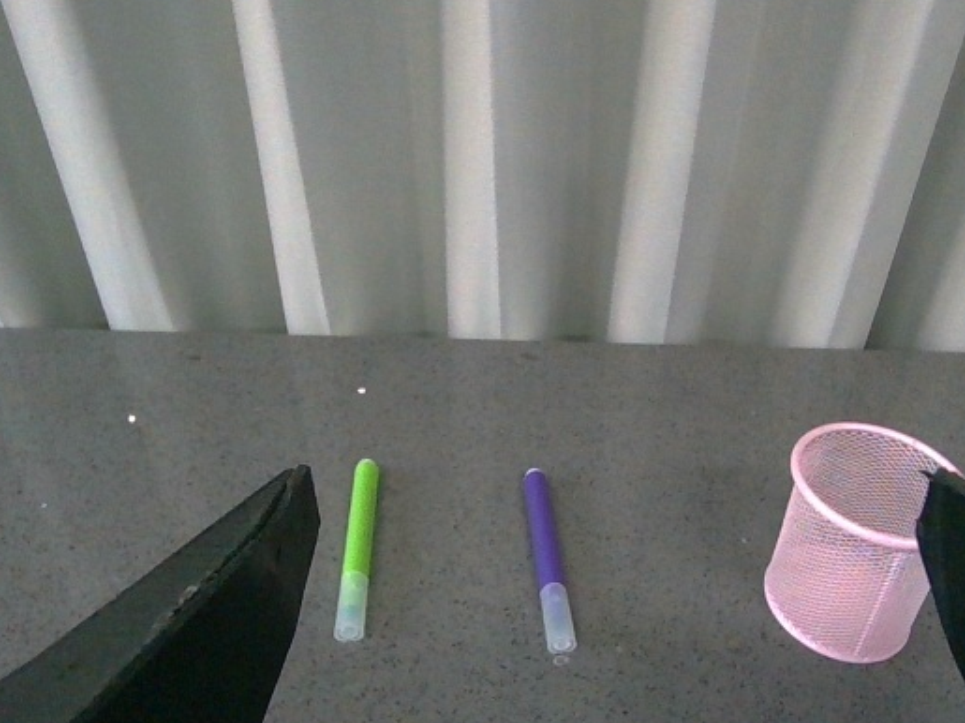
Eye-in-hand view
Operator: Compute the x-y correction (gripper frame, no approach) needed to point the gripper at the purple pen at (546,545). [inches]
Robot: 0.3 to the left, 10.2 down
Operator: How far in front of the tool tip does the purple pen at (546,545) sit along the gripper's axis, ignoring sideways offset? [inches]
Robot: 9.8
